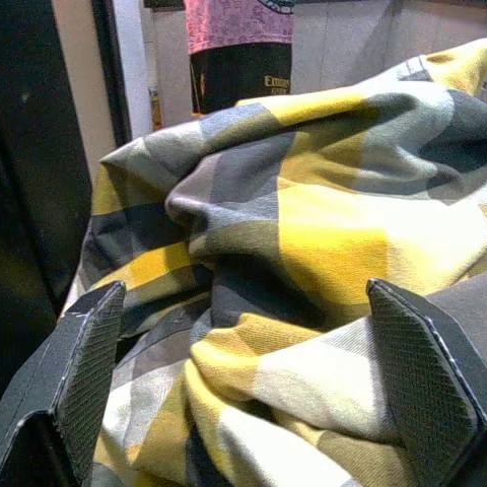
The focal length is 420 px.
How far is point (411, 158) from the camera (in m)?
0.158
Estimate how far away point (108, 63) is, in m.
0.955
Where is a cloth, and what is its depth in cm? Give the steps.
Pixel: (215, 22)
Endpoints: (187, 27), (292, 27)
Size in pixels = 292 - 187 = 105 px
True size ≈ 28.1 cm
Distance = focal length × true size / size in pixels = 420 × 28.1 / 105 = 112.4 cm
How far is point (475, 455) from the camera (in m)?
0.068
